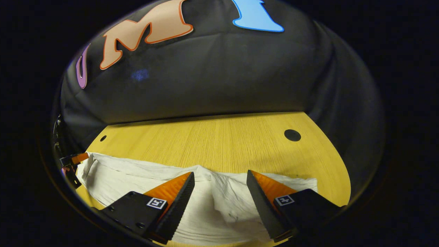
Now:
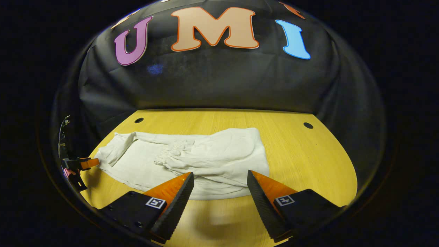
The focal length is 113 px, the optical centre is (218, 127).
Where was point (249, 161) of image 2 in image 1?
hidden
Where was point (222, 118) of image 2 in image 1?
[164, 131]
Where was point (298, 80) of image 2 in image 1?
[266, 62]
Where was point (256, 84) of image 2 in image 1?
[197, 81]
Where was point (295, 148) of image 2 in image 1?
hidden
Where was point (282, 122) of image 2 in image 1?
[246, 129]
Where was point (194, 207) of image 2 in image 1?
hidden
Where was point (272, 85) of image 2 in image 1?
[223, 77]
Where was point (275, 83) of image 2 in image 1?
[227, 73]
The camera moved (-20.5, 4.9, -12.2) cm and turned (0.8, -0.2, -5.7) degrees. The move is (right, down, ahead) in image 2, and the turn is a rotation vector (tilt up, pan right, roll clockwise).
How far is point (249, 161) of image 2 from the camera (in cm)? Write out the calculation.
In image 1: hidden, so can't triangulate
Depth by eye ~ 25.3 cm
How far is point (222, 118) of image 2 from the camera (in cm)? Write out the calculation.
In image 1: (164, 131)
Lens distortion: too large to triangulate
Depth by eye ~ 48.8 cm
